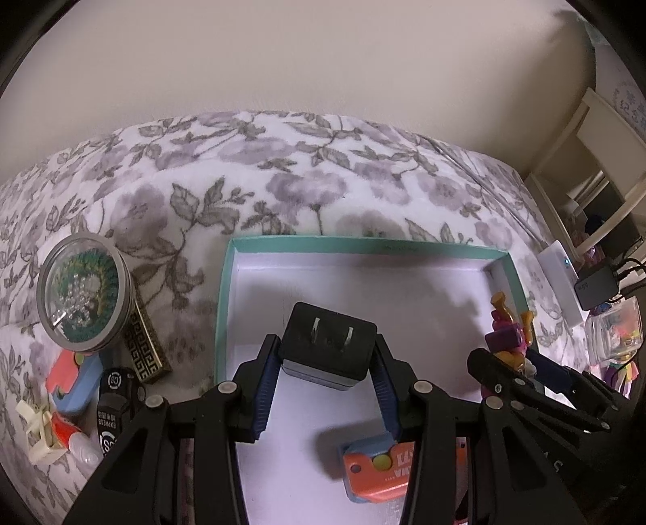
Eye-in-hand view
What's the depth of pixel <225, 164> in this frame?
Maybe 20.9 cm.
Compute the depth of pixel <334, 220> in camera coordinates.
Roughly 19.8 cm from the viewpoint.
What's the camera's distance to pixel <364, 206>?
Estimated at 21.1 cm.
